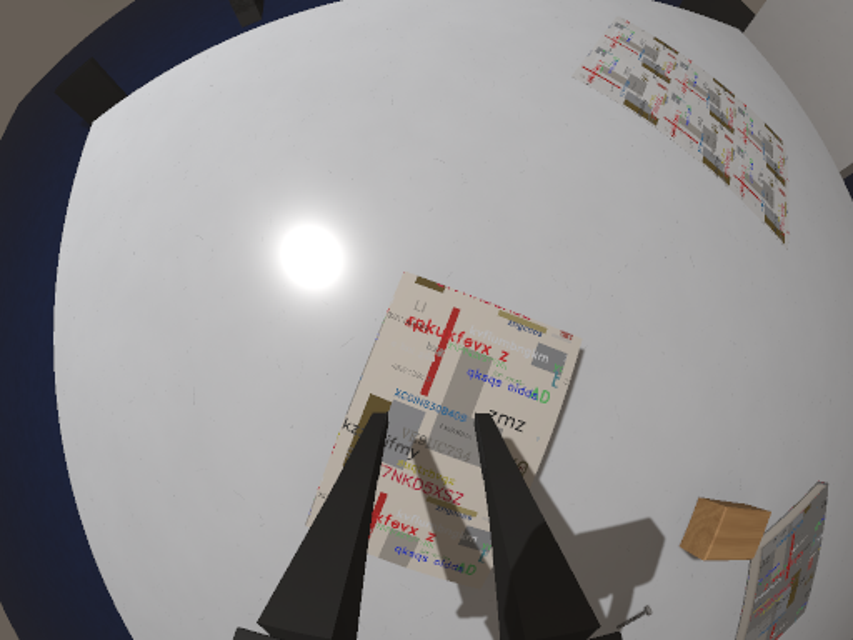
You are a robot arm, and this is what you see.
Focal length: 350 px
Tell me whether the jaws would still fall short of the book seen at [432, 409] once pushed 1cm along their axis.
Yes.
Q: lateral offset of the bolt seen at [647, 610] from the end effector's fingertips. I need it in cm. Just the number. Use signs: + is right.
+17.1
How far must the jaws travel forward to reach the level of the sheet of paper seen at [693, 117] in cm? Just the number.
18.3
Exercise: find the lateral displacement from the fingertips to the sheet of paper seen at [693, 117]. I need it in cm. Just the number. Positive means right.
+28.3
